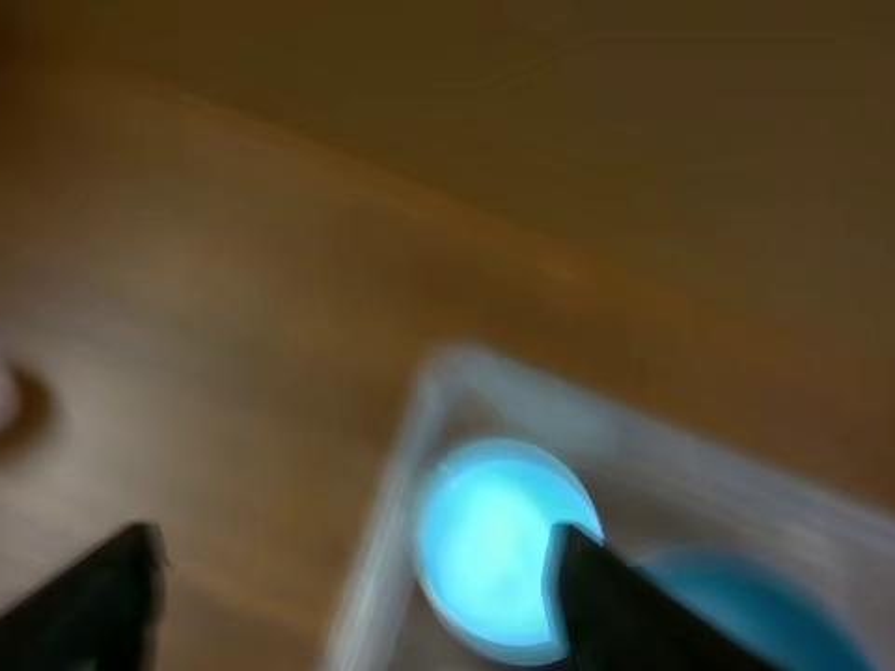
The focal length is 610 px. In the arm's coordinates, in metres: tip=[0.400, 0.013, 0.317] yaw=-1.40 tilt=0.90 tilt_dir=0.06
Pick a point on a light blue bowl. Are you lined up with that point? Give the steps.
Light blue bowl: at (500, 492)
Going straight down, the gripper lands at: (281, 600)
Error right in the picture: about 0.143 m
Error up in the picture: about 0.069 m
Picture right, in the arm's axes = (cos(yaw), sin(yaw)) = (cos(-1.40), sin(-1.40)) = (0.170, -0.985)
Picture up, in the arm's axes = (-sin(yaw), cos(yaw)) = (0.985, 0.170)
Move = error right * picture right + error up * picture up = 0.143 * (0.170, -0.985) + 0.069 * (0.985, 0.170) = (0.092, -0.129) m
Target = tip + move = (0.400, 0.013) + (0.092, -0.129) = (0.492, -0.116) m
Distance to move = sqrt(0.092^2 + (-0.129)^2) = 0.158 m
Lined up (within 0.02 m)? 0.158 >= 0.02, so no
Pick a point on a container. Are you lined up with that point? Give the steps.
Container: at (679, 492)
Going straight down, the gripper lands at: (281, 600)
Error right in the picture: about 0.292 m
Error up in the picture: about 0.077 m
Picture right, in the arm's axes = (cos(yaw), sin(yaw)) = (cos(-1.40), sin(-1.40)) = (0.170, -0.985)
Picture up, in the arm's axes = (-sin(yaw), cos(yaw)) = (0.985, 0.170)
Move = error right * picture right + error up * picture up = 0.292 * (0.170, -0.985) + 0.077 * (0.985, 0.170) = (0.125, -0.275) m
Target = tip + move = (0.400, 0.013) + (0.125, -0.275) = (0.525, -0.262) m
Distance to move = sqrt(0.125^2 + (-0.275)^2) = 0.302 m
Lined up (within 0.02 m)? 0.302 >= 0.02, so no
